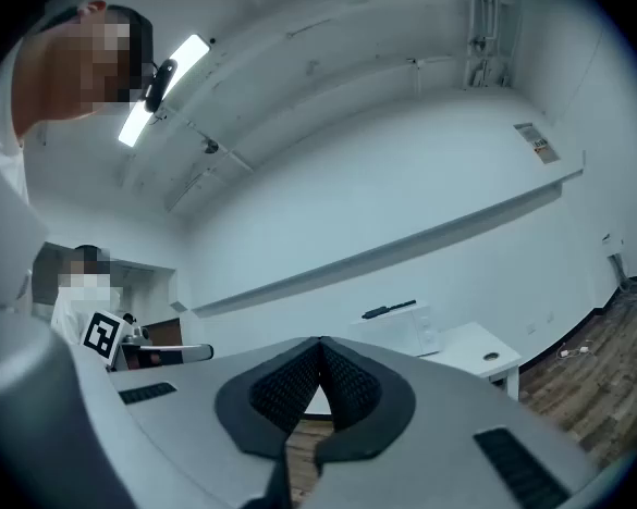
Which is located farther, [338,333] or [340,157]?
[340,157]

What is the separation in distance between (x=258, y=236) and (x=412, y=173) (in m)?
1.613

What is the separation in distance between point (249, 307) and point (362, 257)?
135.2cm

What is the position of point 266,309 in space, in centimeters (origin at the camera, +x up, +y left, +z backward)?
(-58.7, 56.1, -167.2)

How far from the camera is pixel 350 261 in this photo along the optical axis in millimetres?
1428

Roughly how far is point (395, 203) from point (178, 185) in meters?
2.936

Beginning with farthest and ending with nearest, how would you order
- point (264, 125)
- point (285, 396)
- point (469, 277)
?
point (264, 125) → point (469, 277) → point (285, 396)

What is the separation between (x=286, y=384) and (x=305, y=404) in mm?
29

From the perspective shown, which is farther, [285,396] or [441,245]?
[441,245]

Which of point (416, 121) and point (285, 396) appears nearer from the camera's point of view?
point (285, 396)

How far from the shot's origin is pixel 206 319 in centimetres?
206.1

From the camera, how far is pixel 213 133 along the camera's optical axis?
1543mm

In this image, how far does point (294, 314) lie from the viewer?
1.530m

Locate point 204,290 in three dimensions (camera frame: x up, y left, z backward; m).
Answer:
(-0.490, 1.553, -1.960)

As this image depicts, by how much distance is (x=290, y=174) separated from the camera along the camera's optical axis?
1740 mm

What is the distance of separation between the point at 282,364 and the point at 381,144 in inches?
72.69

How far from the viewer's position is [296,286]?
1.583 metres

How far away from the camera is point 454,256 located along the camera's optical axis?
109.1 cm

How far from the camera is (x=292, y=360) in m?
0.072

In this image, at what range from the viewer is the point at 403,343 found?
2.340 feet

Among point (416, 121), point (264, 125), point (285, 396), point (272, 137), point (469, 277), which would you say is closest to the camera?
point (285, 396)

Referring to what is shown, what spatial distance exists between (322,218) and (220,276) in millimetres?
1446

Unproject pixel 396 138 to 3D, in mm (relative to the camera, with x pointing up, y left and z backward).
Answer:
(1141, -760, -1327)
